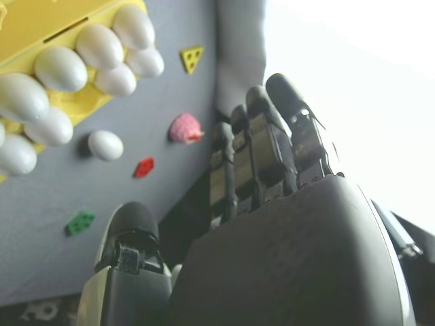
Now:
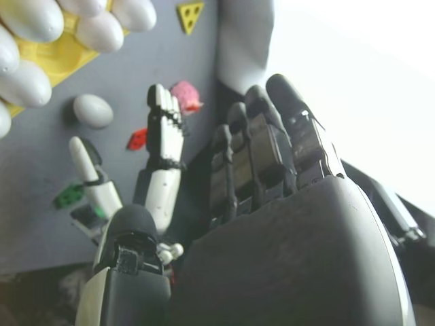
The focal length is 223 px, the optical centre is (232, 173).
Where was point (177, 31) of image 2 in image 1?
[180, 73]
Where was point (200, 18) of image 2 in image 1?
[201, 60]
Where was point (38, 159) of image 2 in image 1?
[53, 189]
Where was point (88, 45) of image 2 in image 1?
[105, 91]
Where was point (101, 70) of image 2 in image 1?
[113, 109]
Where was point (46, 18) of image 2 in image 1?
[73, 73]
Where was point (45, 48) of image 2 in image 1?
[68, 94]
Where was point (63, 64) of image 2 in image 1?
[82, 106]
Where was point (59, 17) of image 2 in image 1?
[84, 71]
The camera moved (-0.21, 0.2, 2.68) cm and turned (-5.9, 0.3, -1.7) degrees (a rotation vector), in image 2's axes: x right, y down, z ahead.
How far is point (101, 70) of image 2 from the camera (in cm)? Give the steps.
In image 1: (113, 109)
Lens distortion: small
Corrected for the turn = (113, 109) rotated by (5.9, -0.3, 1.7) degrees = (109, 79)
Shift in y = 79 − 70 = 9 px, too small to triangulate
Depth ≈ 30.5 cm
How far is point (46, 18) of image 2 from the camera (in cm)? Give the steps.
In image 1: (73, 73)
Lens distortion: too large to triangulate
Depth ≈ 16.7 cm
